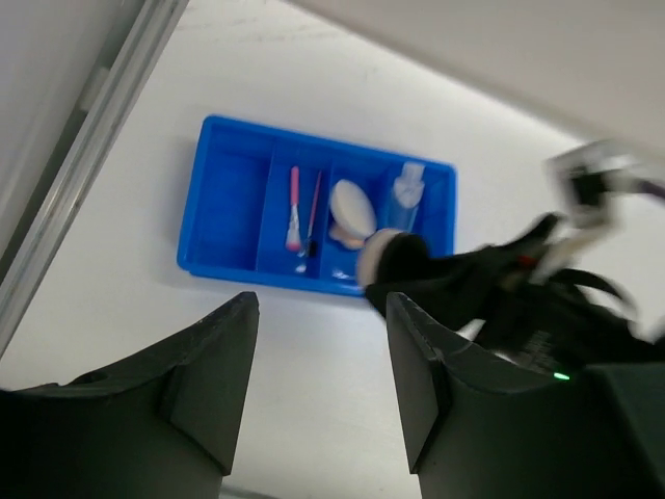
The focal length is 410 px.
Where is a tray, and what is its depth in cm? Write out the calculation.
Location: (236, 210)
Endpoints: (307, 289), (336, 142)
Size in the image = √((336 - 307)² + (289 - 142)²) = 150 px
Physical size ≈ 19.9 cm
Distance from the camera = focal length · physical size / size in the image = 410 · 19.9 / 150 = 54.4 cm
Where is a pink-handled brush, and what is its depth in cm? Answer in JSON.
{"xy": [294, 243], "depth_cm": 57.3}
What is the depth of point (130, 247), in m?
0.535
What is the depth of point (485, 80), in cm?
69.4
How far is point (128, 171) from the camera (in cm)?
55.3
